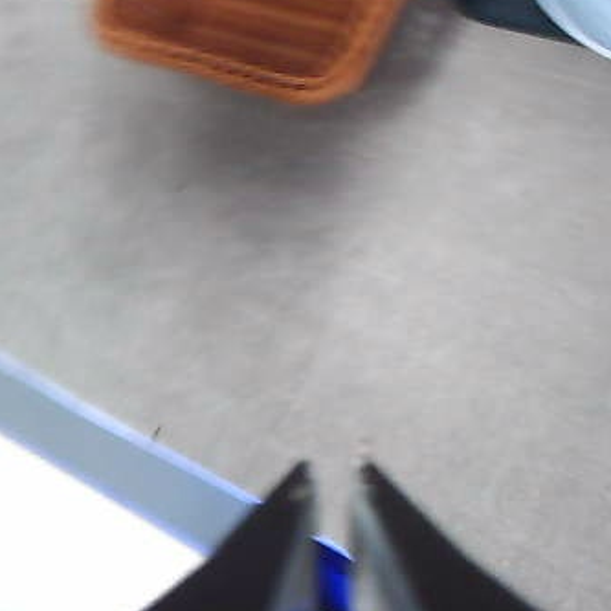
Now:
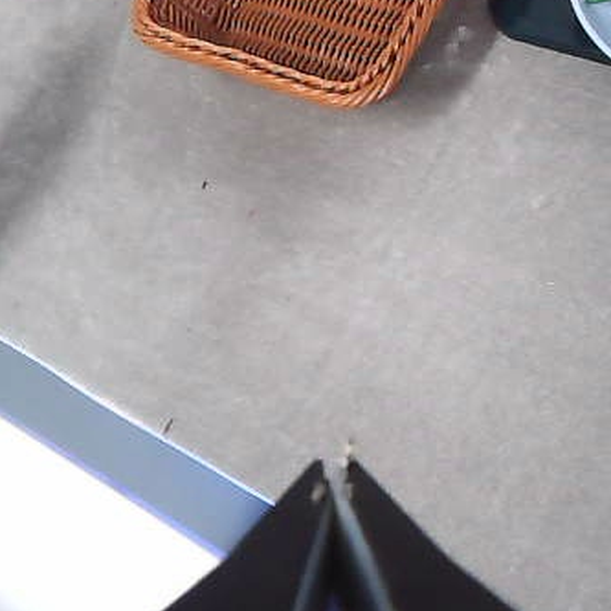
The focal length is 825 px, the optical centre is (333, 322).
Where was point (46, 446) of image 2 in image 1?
[35, 462]
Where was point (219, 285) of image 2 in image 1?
[198, 290]
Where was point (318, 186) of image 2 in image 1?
[293, 184]
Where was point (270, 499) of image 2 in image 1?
[260, 501]
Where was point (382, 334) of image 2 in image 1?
[365, 333]
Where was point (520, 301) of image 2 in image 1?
[501, 293]
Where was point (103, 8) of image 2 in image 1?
[67, 11]
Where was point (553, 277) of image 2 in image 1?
[533, 267]
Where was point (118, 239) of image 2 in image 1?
[95, 248]
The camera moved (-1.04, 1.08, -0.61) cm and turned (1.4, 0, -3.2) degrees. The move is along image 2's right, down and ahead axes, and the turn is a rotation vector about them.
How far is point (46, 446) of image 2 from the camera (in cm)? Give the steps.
Match in image 1: (35, 462)
Lens distortion: small
Corrected for the turn = (35, 462) rotated by (-1.4, 0, 3.2) degrees = (26, 466)
Parallax in x = 26 - 46 = -20 px
Pixels from centre = 26 - 333 = -307 px
Depth = (focal length · move right - pixels from centre · move ahead) / parallax = (825 · (-1.04) - (-307) · (-0.61)) / (-20) = (-858 - 187.27) / (-20) = -1045.27 / (-20) = 52.3 cm
